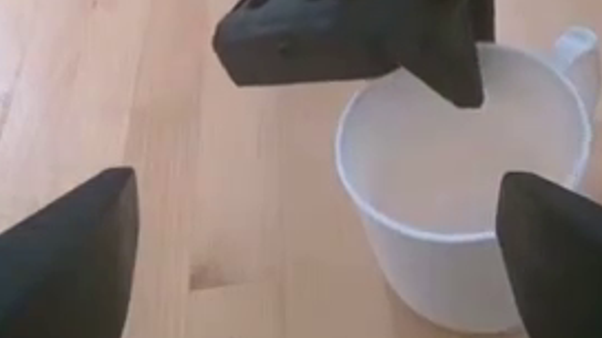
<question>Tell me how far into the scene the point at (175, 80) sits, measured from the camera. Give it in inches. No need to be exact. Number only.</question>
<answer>17</answer>
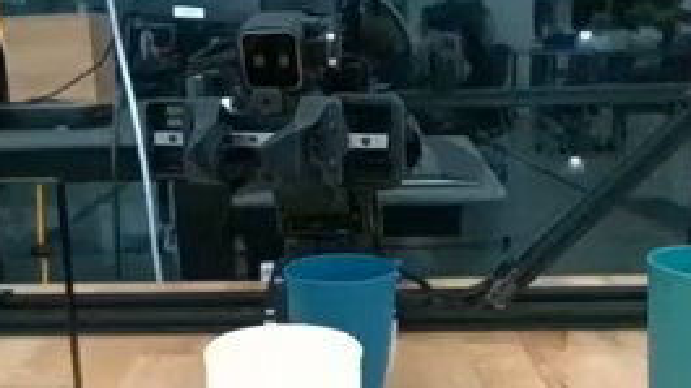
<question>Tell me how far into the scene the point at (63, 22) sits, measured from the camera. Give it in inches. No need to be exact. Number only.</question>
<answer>55</answer>
